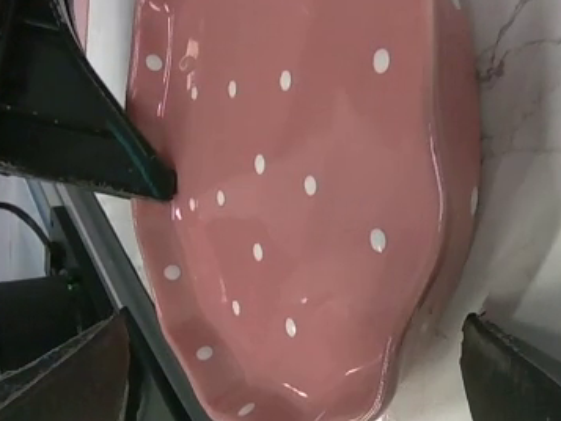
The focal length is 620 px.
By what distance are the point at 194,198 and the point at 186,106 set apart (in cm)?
4.0

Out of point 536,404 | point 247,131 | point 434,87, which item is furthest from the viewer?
point 247,131

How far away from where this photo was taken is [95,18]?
398 millimetres

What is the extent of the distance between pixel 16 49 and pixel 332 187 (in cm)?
15.7

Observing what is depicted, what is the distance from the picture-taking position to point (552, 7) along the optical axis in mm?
127

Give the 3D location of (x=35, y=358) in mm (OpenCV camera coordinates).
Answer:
(-156, 95, 392)

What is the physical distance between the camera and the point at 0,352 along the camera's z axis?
1.252ft

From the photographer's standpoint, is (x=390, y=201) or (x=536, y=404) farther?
(x=390, y=201)

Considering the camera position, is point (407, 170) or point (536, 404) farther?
point (407, 170)

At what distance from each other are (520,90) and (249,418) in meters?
0.142

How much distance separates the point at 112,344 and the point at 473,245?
8.8 centimetres

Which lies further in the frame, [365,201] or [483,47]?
[365,201]

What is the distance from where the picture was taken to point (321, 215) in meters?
0.191

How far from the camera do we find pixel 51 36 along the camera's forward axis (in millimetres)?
264

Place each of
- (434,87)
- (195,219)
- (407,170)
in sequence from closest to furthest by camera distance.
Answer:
(434,87) → (407,170) → (195,219)

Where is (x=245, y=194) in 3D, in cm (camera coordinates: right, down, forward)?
(-1.3, -0.6, 22.9)

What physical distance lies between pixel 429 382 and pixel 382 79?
0.082m

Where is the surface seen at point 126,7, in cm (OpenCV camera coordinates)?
(-8.5, -11.2, 34.8)

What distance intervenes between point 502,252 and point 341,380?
6.9 cm

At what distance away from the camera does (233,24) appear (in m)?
0.229

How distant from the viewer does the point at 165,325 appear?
270mm

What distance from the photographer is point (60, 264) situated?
0.490 m

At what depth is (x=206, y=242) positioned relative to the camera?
0.259 metres
